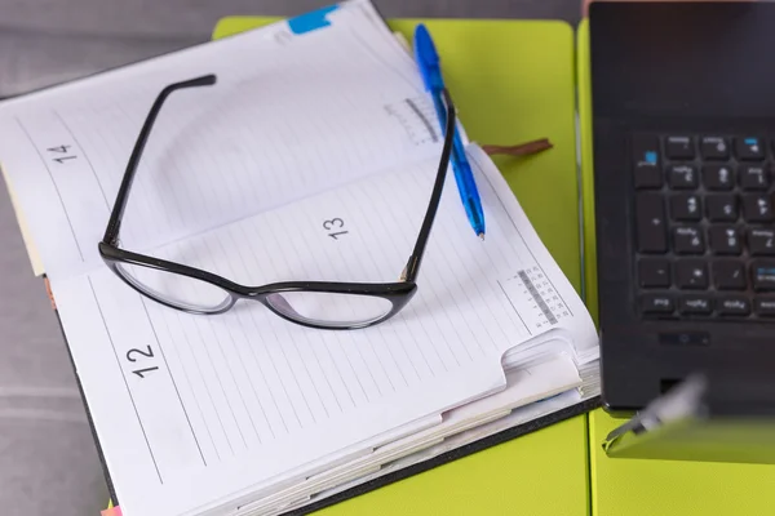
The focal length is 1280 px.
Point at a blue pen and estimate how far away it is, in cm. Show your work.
Position in the image: (459, 150)
Edge pixels: (417, 26), (482, 238)
Size in the image = √((482 − 417)² + (238 − 26)²) = 222 px
Real size ≈ 11.3 cm
Distance = focal length × real size / size in the image = 1280 × 11.3 / 222 = 65.2 cm
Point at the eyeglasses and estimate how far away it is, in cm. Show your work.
Position in the image: (277, 294)
Edge pixels: (98, 245), (416, 279)
Size in the image = √((416 − 98)² + (279 − 245)²) = 320 px
Real size ≈ 14.2 cm
Distance = focal length × real size / size in the image = 1280 × 14.2 / 320 = 56.8 cm
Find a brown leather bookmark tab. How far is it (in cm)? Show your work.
Position in the image: (518, 148)
Edge pixels: (485, 151), (553, 146)
Size in the image = √((553 − 485)² + (151 − 146)²) = 68 px
Real size ≈ 3.5 cm
Distance = focal length × real size / size in the image = 1280 × 3.5 / 68 = 65.9 cm
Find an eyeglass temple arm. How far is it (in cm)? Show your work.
Position in the image: (435, 194)
Edge pixels: (412, 280), (448, 92)
Size in the image = √((448 − 412)² + (280 − 92)²) = 191 px
Real size ≈ 8.4 cm
Distance = focal length × real size / size in the image = 1280 × 8.4 / 191 = 56.3 cm
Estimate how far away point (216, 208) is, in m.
0.613
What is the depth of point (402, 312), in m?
0.572
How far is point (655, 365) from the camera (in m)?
0.538
